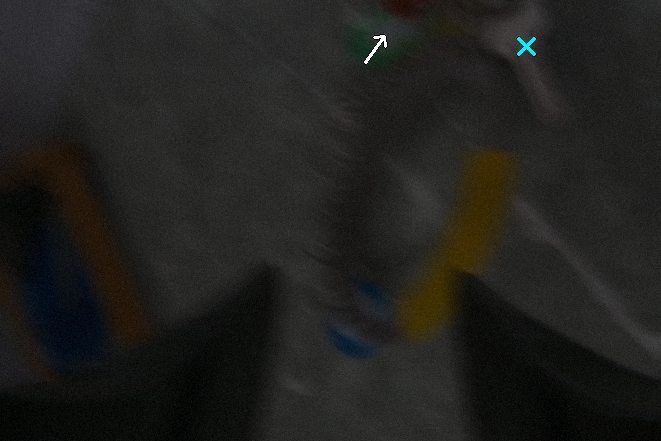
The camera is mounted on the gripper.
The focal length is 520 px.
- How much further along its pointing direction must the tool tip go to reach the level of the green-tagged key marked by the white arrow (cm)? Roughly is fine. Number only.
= 12
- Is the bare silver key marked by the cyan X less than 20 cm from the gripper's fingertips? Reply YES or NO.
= YES
